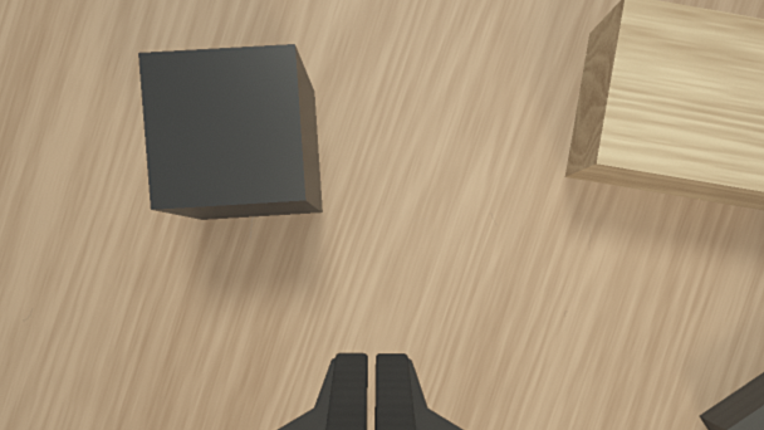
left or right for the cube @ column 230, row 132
left
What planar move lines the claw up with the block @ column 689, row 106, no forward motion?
right by 10.6 centimeters, then up by 5.2 centimeters
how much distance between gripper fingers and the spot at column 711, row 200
16.8 centimeters
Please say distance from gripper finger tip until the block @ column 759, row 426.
16.4 centimeters
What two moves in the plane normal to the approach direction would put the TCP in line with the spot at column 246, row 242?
left by 4.9 centimeters, then up by 0.0 centimeters
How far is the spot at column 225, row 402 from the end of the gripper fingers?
11.5 centimeters
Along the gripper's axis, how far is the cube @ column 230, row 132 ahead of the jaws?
6.8 centimeters
